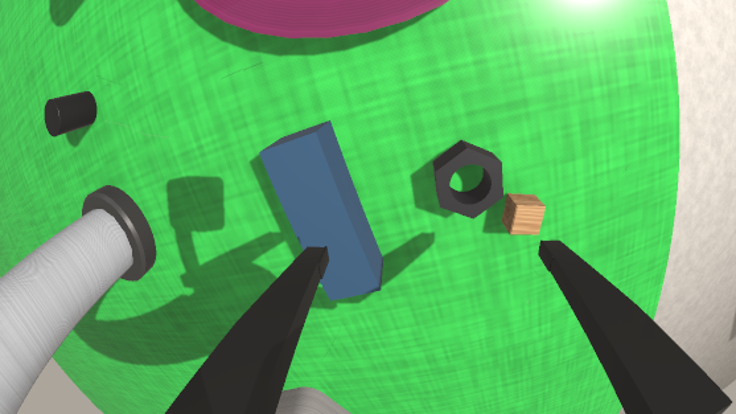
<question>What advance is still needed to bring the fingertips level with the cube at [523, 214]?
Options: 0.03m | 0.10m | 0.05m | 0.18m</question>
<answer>0.05m</answer>
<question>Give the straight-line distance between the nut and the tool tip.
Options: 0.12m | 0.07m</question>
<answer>0.07m</answer>
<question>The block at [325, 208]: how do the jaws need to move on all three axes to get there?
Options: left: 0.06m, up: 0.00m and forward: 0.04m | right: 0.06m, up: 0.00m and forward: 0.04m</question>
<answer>left: 0.06m, up: 0.00m and forward: 0.04m</answer>
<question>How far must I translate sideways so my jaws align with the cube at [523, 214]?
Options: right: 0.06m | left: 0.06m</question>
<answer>right: 0.06m</answer>
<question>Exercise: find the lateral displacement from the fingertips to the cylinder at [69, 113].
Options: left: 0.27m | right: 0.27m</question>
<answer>left: 0.27m</answer>
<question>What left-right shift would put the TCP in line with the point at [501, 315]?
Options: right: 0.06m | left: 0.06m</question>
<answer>right: 0.06m</answer>
